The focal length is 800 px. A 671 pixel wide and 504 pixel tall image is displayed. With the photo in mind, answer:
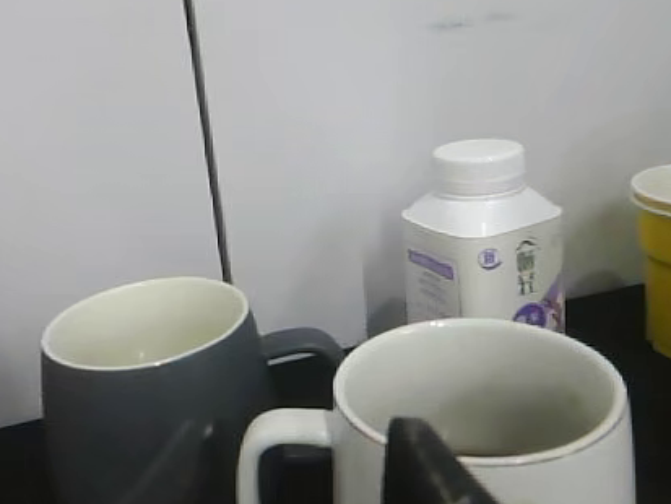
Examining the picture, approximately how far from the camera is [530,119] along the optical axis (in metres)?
0.433

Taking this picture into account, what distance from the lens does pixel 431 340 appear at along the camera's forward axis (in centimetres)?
26.1

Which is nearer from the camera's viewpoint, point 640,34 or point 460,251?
point 460,251

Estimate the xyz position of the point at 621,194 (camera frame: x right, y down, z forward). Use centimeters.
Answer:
(16.1, -3.3, 46.6)

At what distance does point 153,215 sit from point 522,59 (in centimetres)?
20.4

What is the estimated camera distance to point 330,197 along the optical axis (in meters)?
0.406

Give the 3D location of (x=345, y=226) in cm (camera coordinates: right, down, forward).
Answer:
(0.5, -1.3, 41.4)

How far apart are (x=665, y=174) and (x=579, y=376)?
219 millimetres

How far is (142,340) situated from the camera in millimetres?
329

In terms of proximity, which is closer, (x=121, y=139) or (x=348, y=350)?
(x=121, y=139)

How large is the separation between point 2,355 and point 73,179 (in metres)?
0.094

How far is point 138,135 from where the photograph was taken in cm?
36.7

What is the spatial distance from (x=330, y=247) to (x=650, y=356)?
6.52 inches

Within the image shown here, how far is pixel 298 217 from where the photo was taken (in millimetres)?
403

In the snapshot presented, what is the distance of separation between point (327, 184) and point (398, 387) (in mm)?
166

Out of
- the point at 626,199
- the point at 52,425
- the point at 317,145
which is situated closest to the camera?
the point at 52,425

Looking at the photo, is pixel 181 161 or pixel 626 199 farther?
pixel 626 199

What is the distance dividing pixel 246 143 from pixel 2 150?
0.111 m

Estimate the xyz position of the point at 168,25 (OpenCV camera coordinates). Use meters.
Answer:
(-0.075, -0.102, 0.357)

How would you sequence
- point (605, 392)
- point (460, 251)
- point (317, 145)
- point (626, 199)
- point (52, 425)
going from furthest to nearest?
point (626, 199) → point (317, 145) → point (460, 251) → point (52, 425) → point (605, 392)

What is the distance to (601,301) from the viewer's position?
46.3cm

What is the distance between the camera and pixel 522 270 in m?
0.337

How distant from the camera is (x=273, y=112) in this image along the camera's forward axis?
0.384 meters
